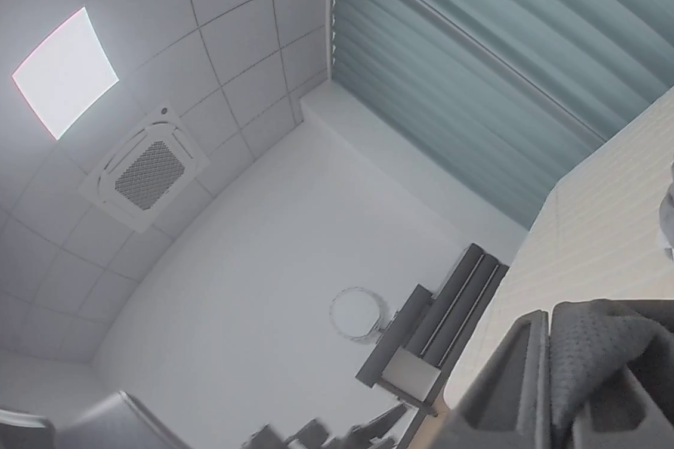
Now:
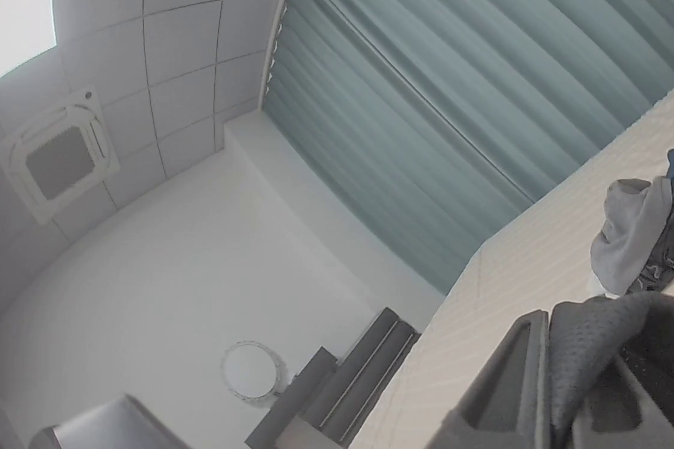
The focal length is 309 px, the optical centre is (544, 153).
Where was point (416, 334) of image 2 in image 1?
[502, 266]
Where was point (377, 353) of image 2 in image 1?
[467, 285]
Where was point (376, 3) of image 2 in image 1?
out of view
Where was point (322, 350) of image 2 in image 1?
[419, 287]
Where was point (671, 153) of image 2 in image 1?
out of view
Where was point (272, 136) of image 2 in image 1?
[347, 102]
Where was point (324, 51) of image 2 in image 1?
[382, 17]
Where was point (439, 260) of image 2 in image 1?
[520, 198]
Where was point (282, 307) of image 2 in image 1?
[379, 253]
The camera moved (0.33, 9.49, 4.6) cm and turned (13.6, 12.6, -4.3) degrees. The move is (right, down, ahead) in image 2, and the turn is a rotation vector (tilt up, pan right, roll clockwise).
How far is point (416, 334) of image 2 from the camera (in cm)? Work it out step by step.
In image 1: (502, 266)
Lens distortion: too large to triangulate
Depth ~ 244.5 cm
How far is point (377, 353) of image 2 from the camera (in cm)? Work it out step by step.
In image 1: (467, 285)
Lens distortion: too large to triangulate
Depth ~ 213.6 cm
